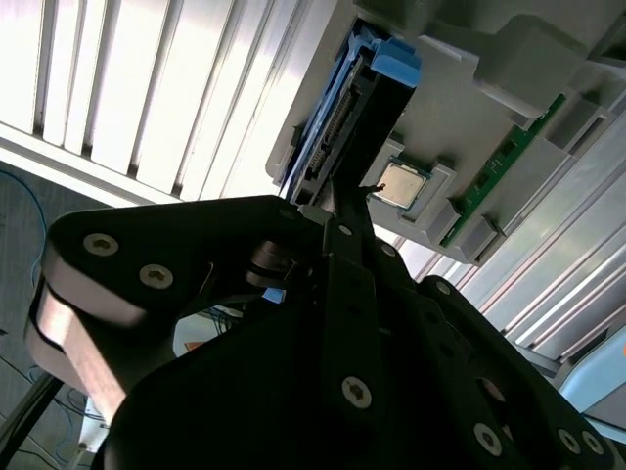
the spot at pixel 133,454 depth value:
0.05 meters
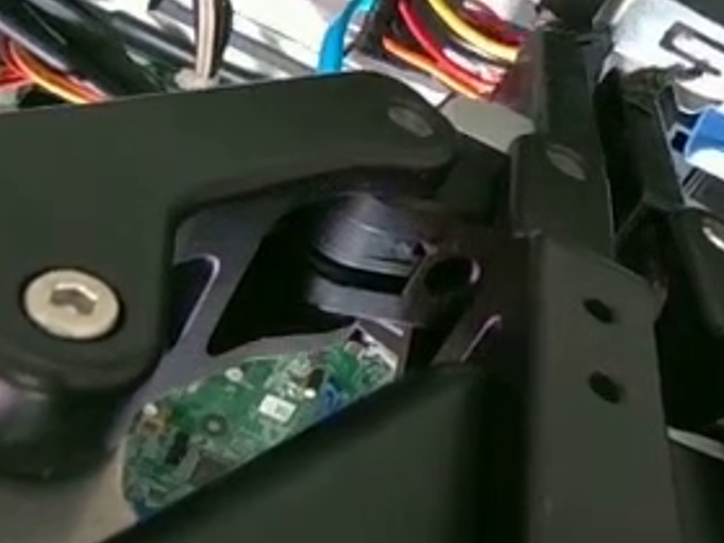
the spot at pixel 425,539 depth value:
0.07 meters
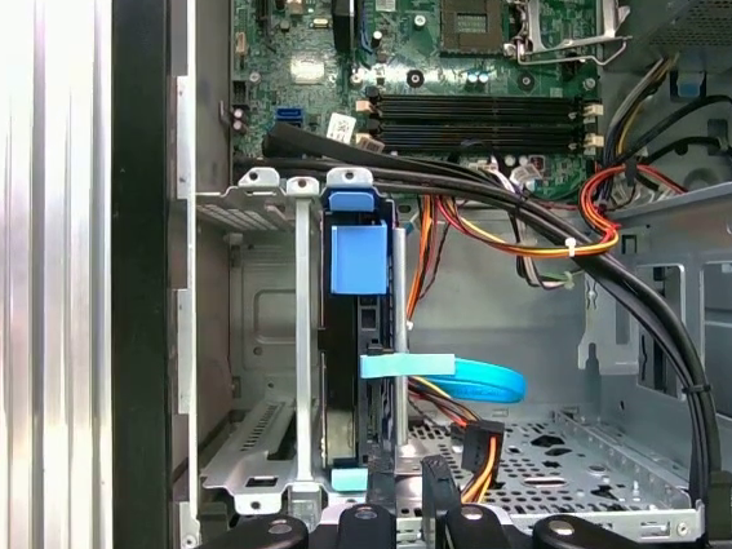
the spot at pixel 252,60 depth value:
0.33 meters
